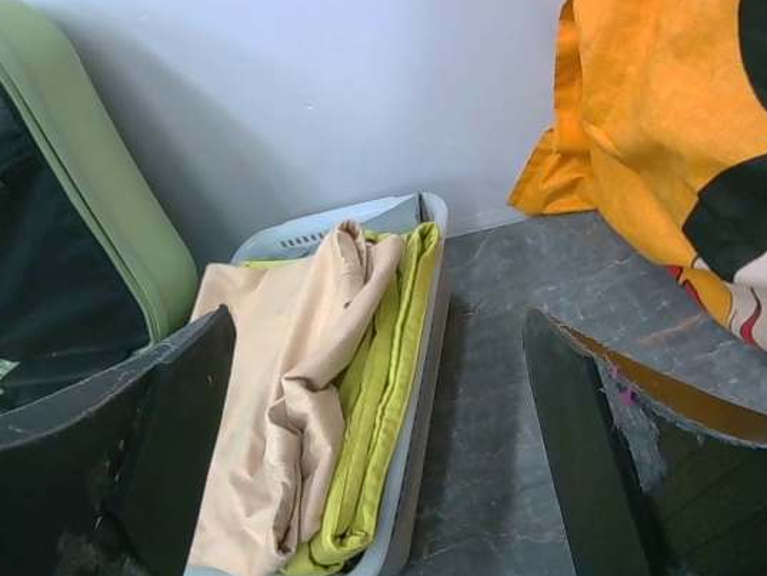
- what sideways move puts the gripper in line with the tan cloth located at (300, 313)?
(A) left by 66 mm
(B) right by 66 mm
- (A)
- The yellow cloth located at (374, 388) sideways from the fingers: how far?
- Left by 5 mm.
- how far ahead of the gripper tips is the tan cloth located at (300, 313) along its axis
(A) 283 mm
(B) 107 mm
(C) 174 mm
- (C)
- Going 170 mm along the direction the fingers point: short of the yellow cloth located at (374, 388) still?
(A) No
(B) Yes
- (A)
- From this vantage point, how far off is the white basket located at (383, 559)?
(A) 76 mm
(B) 159 mm
(C) 692 mm
(D) 332 mm
- (D)
